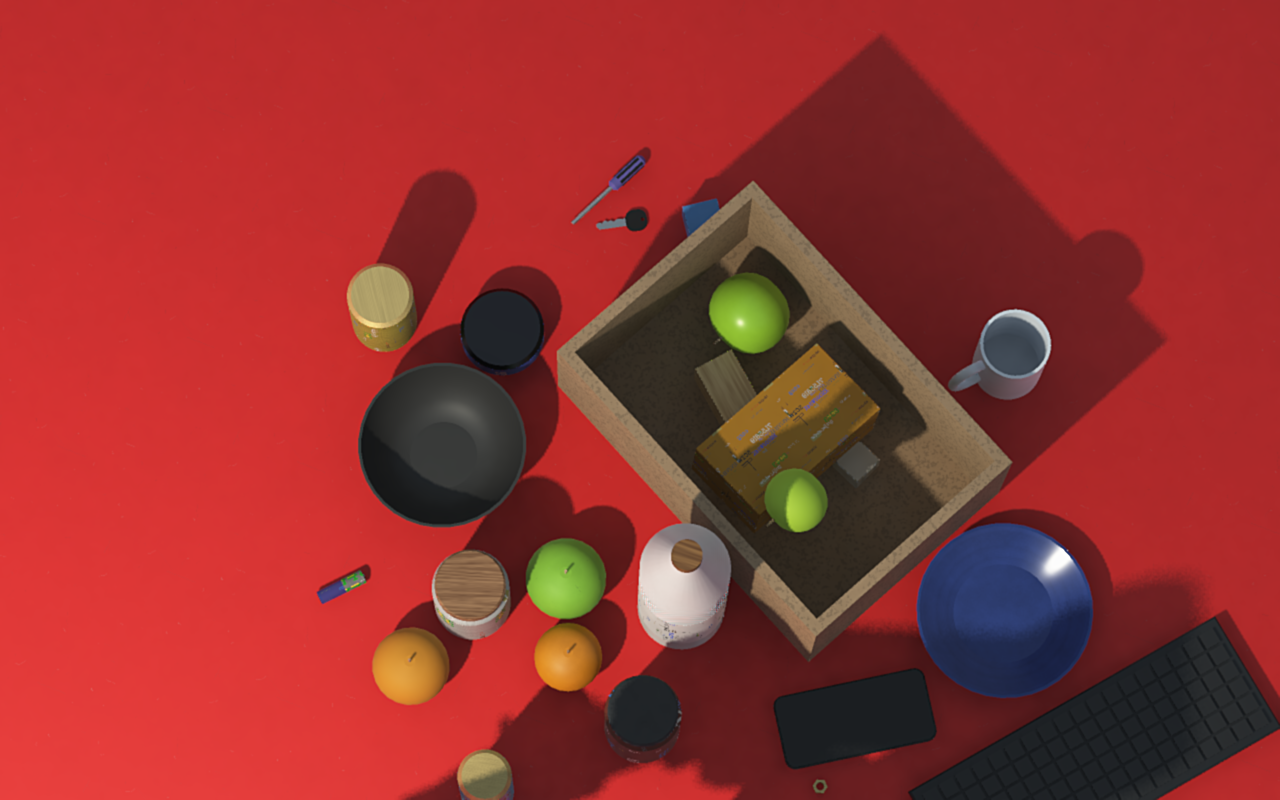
Q1. Say whether point column 385, row 324 is located less than 7 feet from the camera that shot this. True or false?
A1. false

Q2. What is the distance between the camera and the jar seen at column 471, row 594, in feet? Tell me briefly.
A2. About 16.0 feet.

Q3. How far away does the mug seen at column 1007, row 356 sit from the point where this was shot, in feet? Tell me briefly.
A3. It's about 16.6 feet away.

